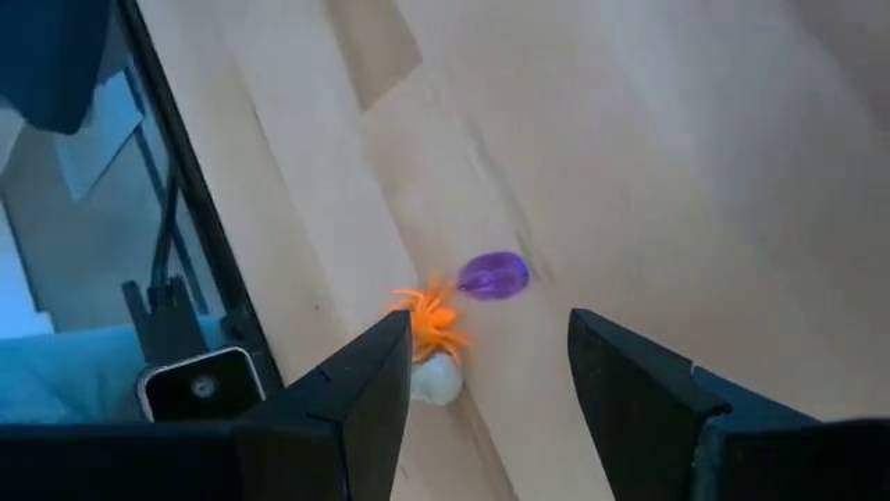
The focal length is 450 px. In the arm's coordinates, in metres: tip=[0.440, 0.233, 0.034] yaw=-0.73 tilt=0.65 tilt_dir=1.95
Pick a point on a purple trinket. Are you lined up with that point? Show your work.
Purple trinket: pixel (492, 279)
Spot straight below the gripper: (550, 306)
Gap right in the image ≈ -0.019 m
Gap up in the image ≈ 0.007 m
Image right, in the arm's axes = (cos(yaw), sin(yaw)) = (cos(-0.73), sin(-0.73)) = (0.745, -0.667)
Image up, in the arm's axes = (-sin(yaw), cos(yaw)) = (0.667, 0.745)
Move = gap right × image right + gap up × image up = -0.019 × (0.745, -0.667) + 0.007 × (0.667, 0.745) = (-0.009, 0.018) m
Target = tip + move = (0.440, 0.233) + (-0.009, 0.018) = (0.431, 0.251) m
Distance to move = √((-0.009)² + 0.018²) = 0.02012 m
Lined up (within 0.02 m)? 0.02012 ≥ 0.02, so no
